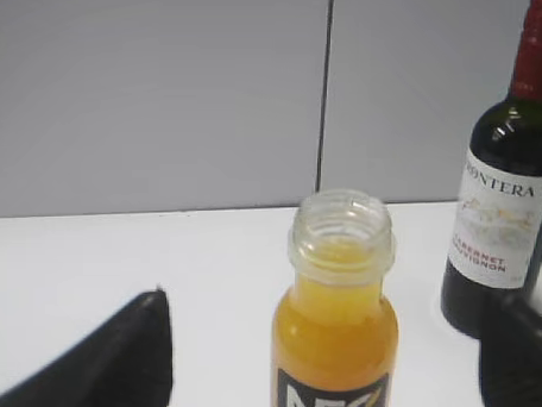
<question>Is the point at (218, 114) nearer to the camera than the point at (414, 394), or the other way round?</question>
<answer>point at (414, 394)</answer>
